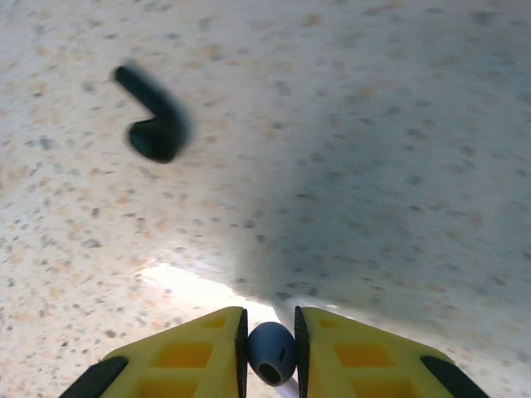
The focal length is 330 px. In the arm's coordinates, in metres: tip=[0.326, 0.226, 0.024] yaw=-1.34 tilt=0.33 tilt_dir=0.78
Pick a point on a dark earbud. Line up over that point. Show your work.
Dark earbud: at (272, 352)
Going straight down, the gripper lands at: (271, 322)
Offset right in the image ≈ 0.002 m
Offset up in the image ≈ -0.003 m
Image right, in the arm's axes = (cos(yaw), sin(yaw)) = (cos(-1.34), sin(-1.34)) = (0.229, -0.973)
Image up, in the arm's axes = (-sin(yaw), cos(yaw)) = (0.973, 0.229)
Move = offset right * image right + offset up * image up = 0.002 * (0.229, -0.973) + (-0.003) * (0.973, 0.229) = (-0.002, -0.003) m
Target = tip + move = (0.326, 0.226) + (-0.002, -0.003) = (0.324, 0.223) m
Length of the move = sqrt((-0.002)^2 + (-0.003)^2) = 0.004 m
Already lined up (within 0.02 m)? 0.004 < 0.02, so yes
